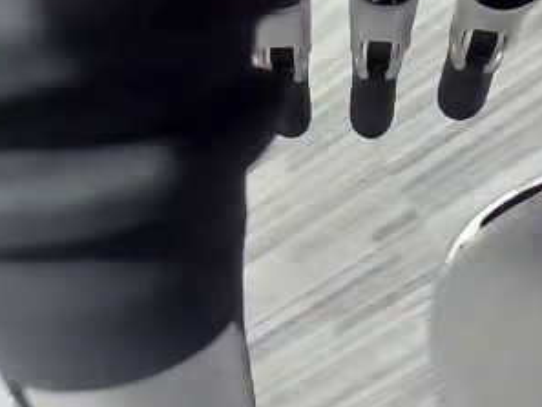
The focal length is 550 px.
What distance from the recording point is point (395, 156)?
660mm

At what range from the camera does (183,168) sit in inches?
2.16

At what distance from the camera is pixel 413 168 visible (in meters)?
0.647

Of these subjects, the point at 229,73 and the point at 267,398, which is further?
the point at 267,398

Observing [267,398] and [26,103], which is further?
[267,398]

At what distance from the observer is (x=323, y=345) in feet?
2.106

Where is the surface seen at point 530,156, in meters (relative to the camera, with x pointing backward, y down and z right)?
(-0.598, -0.053, 0.288)

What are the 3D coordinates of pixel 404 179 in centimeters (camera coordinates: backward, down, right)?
(-64.9, -2.9, 15.8)

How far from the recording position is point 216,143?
0.186ft

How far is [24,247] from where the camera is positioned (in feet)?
0.174

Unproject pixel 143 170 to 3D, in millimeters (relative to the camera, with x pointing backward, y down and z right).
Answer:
(-53, -3, -12)

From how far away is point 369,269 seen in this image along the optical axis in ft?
2.102

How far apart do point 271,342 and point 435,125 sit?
32.9 cm

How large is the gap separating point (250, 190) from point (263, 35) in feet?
1.960

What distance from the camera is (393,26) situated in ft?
0.485

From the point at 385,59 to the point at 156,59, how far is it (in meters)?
0.124

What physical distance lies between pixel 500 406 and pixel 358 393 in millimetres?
512

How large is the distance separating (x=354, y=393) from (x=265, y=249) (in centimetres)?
20.9

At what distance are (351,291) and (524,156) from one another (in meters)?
0.248

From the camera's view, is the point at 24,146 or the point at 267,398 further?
the point at 267,398

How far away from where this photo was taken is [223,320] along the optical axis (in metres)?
0.065
